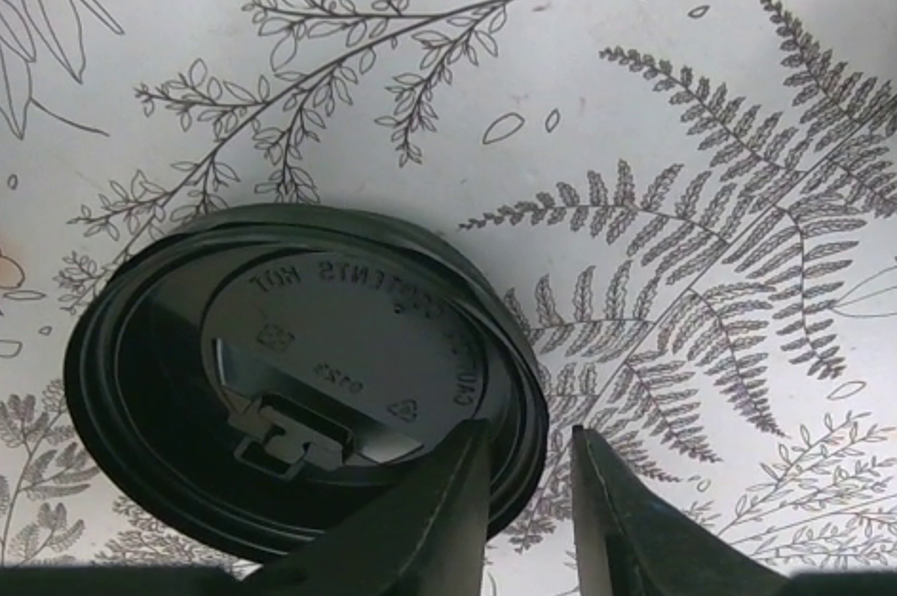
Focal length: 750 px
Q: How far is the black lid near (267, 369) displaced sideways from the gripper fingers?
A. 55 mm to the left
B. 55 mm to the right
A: A
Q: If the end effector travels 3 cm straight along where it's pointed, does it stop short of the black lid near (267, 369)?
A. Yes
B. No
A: B
